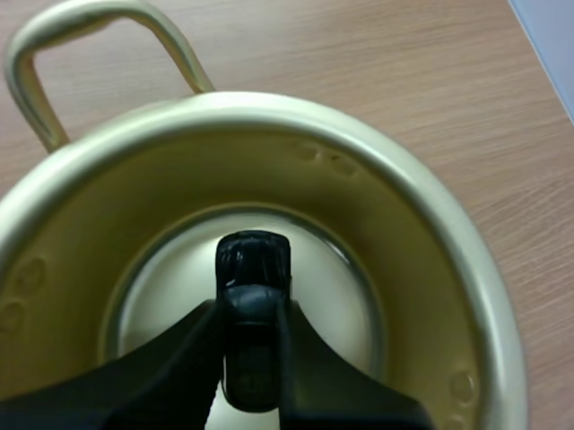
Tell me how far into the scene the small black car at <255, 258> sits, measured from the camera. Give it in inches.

4.5 in

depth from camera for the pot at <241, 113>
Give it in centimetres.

11.6 cm

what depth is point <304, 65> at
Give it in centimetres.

20.0 cm

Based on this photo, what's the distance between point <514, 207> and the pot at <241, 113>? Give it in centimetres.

15.7 cm

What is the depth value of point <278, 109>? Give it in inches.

4.6 in

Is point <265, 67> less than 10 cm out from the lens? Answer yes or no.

no

